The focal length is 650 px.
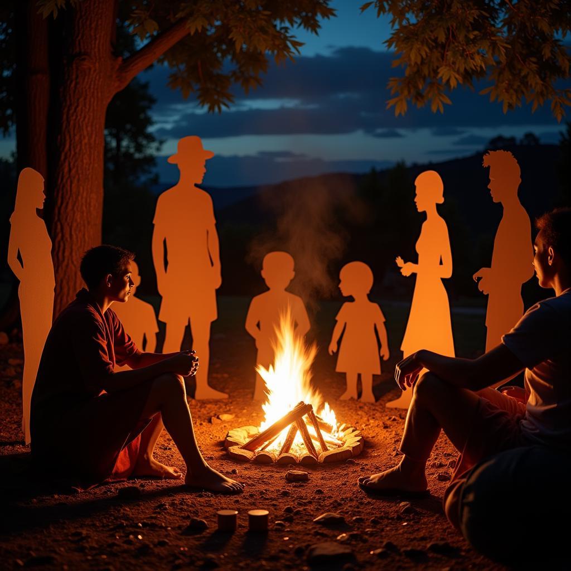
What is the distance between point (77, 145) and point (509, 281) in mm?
5414

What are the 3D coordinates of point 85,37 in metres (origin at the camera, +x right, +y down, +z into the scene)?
(-2.50, -3.10, 8.05)

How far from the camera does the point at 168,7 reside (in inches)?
398

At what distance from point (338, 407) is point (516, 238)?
2804 millimetres

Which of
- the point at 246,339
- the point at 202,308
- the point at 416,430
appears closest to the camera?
the point at 416,430

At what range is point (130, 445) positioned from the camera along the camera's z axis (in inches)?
193

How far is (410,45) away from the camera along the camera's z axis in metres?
8.60

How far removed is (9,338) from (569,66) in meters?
9.06

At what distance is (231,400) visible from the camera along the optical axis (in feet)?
26.7

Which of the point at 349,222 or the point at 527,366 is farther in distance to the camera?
the point at 349,222

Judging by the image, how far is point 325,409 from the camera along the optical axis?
666cm

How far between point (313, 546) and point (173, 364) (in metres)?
1.57

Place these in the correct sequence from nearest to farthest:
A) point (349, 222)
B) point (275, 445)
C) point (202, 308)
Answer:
point (275, 445) → point (202, 308) → point (349, 222)

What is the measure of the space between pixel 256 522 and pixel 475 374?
5.23 ft

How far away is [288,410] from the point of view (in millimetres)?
6496

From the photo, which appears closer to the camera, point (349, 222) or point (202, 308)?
point (202, 308)

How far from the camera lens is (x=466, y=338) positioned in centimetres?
1366

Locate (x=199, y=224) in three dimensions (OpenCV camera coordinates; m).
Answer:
(-1.04, -0.74, 7.82)

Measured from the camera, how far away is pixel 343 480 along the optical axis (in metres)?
5.08

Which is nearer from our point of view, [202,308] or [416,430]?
[416,430]

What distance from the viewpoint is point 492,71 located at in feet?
30.2

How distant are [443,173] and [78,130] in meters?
39.0

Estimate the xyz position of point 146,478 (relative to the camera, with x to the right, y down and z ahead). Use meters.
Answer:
(-1.07, 1.49, 4.97)
